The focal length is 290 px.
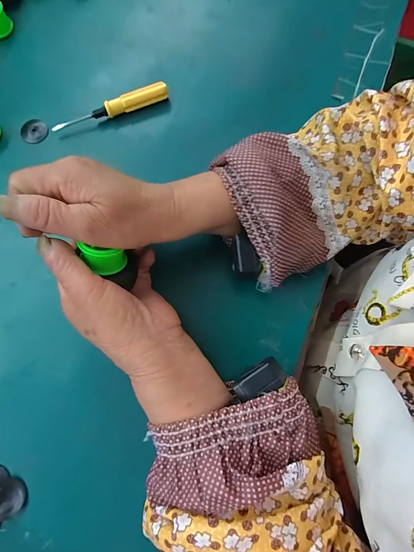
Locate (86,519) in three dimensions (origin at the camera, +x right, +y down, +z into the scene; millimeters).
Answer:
(-94, 191, 212)

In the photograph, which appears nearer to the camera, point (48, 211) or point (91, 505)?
point (48, 211)

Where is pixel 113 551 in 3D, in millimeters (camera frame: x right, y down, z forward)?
(-70, 208, 204)

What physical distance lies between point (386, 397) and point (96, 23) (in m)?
0.476

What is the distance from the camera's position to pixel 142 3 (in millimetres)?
351

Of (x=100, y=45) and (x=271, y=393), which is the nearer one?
(x=271, y=393)

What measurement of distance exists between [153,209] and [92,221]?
0.129 feet

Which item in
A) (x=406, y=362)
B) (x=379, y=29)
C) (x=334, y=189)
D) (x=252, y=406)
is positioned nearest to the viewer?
(x=406, y=362)

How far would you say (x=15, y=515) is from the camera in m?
0.208

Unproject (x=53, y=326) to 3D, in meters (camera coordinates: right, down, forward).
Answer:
(-0.139, 0.046, 0.254)

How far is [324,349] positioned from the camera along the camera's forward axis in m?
0.271

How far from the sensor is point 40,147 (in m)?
0.308

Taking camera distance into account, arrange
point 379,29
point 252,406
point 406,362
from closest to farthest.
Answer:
1. point 406,362
2. point 252,406
3. point 379,29

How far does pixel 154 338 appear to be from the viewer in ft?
0.614

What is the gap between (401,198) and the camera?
0.651ft

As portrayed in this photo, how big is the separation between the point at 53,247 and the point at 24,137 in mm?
193

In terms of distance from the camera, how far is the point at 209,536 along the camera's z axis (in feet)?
0.472

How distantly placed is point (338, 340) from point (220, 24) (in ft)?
1.244

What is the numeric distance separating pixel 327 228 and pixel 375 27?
0.274 metres

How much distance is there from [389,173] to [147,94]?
0.792 ft

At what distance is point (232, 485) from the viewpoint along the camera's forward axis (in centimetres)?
14.9

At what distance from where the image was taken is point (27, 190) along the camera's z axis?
0.185 meters
